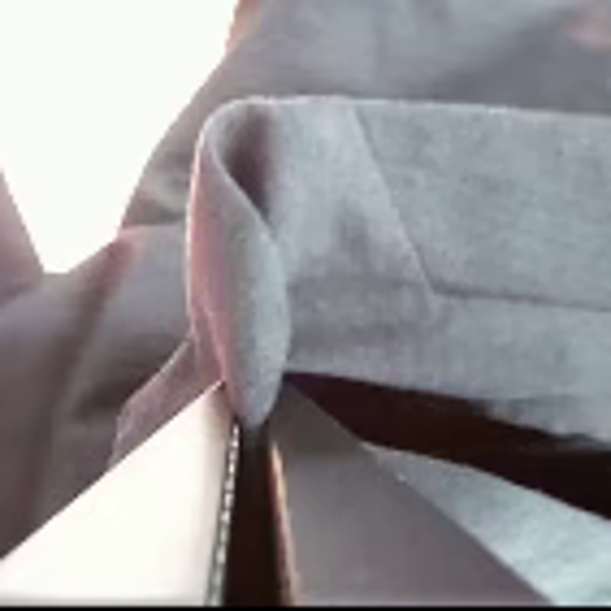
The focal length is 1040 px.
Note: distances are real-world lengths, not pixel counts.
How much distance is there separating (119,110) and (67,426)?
0.090 m

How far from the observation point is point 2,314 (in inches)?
10.83

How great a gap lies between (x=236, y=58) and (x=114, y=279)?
73mm

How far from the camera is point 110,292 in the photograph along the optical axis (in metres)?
0.289

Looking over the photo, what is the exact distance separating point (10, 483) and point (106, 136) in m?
0.099

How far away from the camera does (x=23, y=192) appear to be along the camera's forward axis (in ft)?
0.906

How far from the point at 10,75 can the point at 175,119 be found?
4.7cm

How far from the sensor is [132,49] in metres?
0.288

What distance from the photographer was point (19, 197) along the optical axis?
276mm

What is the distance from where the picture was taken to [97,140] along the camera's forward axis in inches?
11.25

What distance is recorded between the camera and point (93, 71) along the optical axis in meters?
0.282

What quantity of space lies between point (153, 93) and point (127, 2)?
26 millimetres

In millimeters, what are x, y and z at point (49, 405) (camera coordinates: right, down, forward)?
(-70, 28, 285)

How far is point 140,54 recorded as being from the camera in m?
0.289

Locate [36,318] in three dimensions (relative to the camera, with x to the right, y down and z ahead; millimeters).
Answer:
(-73, 4, 281)

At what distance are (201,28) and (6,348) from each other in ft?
0.352

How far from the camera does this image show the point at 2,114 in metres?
0.270

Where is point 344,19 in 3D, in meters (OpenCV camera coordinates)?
(0.012, -0.086, 0.311)
